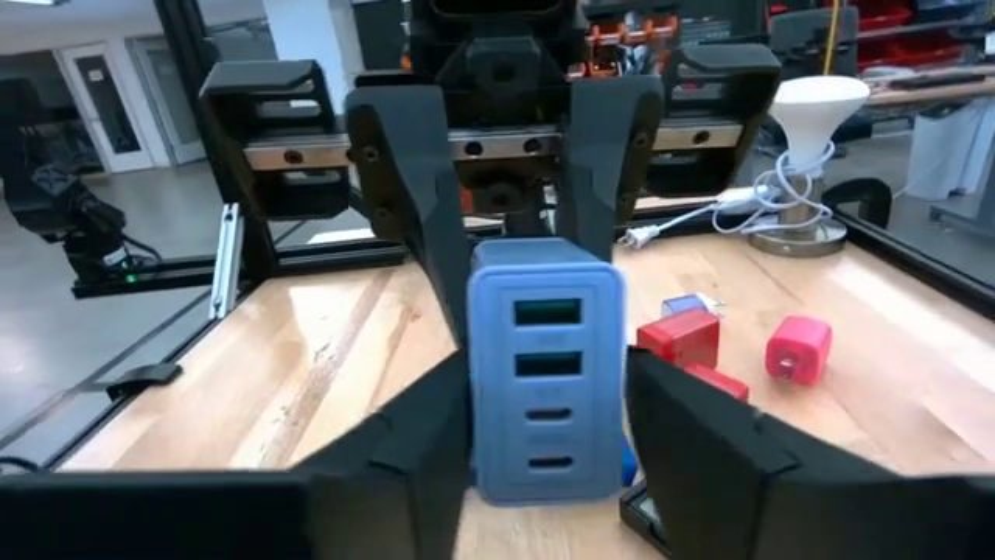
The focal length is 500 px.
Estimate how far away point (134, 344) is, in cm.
237.1
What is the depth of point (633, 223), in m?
0.659
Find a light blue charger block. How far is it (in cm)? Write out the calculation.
Location: (548, 293)
Opposite edges: (471, 371), (622, 371)
Size in the image = 622 - 471 = 151 px
Physical size ≈ 2.7 cm
Distance = focal length · physical size / size in the image = 500 · 2.7 / 151 = 8.9 cm
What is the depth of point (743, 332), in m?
0.424
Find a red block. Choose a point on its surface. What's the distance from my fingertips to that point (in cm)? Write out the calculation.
Where the fingertips would meet: pixel (547, 370), depth ≈ 10.9 cm
Red block: pixel (678, 336), depth ≈ 35.2 cm
Ahead = object depth - fingertip depth = 35.2 - 10.9 = 24.3 cm
Right of the fingertips ≈ 11.6 cm
Down from the fingertips ≈ 1.8 cm
Total distance = √(ahead² + right² + down²) = √(24.3² + 11.6² + 1.8²) = 27.0 cm
